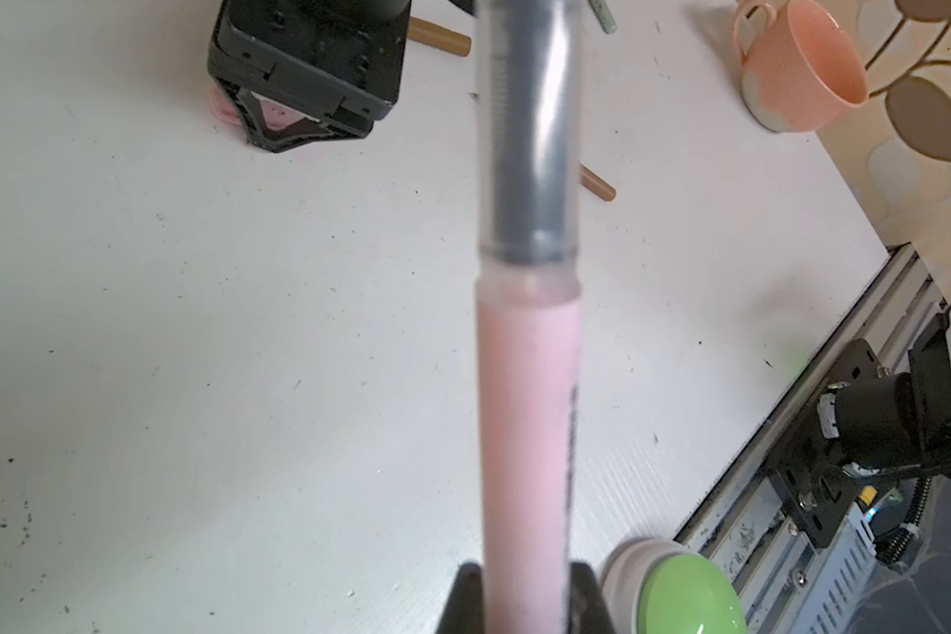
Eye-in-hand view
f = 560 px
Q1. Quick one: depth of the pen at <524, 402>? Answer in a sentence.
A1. I'd say 59 mm.

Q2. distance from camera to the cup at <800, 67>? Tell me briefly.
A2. 496 mm or so.

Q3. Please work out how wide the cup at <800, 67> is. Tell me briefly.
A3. The cup at <800, 67>: about 123 mm.

